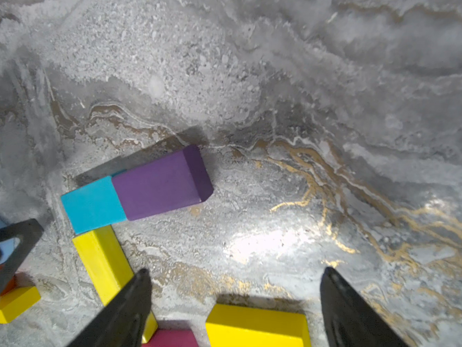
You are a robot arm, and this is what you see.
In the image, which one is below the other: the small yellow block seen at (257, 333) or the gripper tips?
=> The small yellow block seen at (257, 333).
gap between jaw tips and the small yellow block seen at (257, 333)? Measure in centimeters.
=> Approximately 6 centimeters.
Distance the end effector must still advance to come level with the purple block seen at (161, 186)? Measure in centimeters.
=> Approximately 5 centimeters.
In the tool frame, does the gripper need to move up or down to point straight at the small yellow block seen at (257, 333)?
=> Down.
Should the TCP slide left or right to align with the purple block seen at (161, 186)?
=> Left.
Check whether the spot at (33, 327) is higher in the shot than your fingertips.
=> No.
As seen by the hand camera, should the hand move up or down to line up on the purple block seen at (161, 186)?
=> Up.
